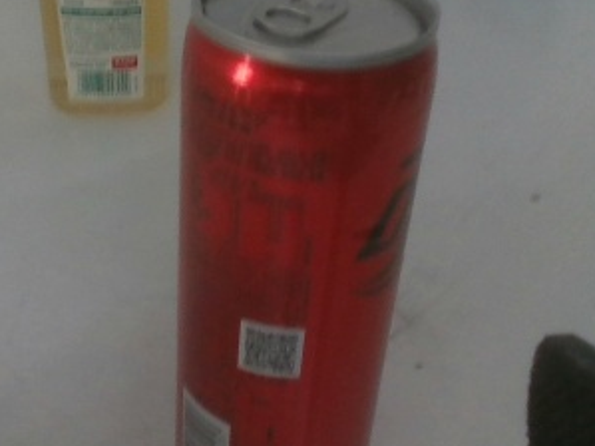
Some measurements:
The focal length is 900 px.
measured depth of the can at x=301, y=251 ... 198 millimeters.
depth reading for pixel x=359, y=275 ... 207 millimeters.
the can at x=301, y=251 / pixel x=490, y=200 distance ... 223 millimeters.
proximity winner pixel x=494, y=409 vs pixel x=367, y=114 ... Pixel x=367, y=114.
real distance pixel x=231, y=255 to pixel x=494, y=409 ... 142 millimeters.
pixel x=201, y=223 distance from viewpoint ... 205 millimeters.
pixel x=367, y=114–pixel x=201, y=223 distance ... 48 millimeters.
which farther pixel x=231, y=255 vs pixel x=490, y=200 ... Pixel x=490, y=200.
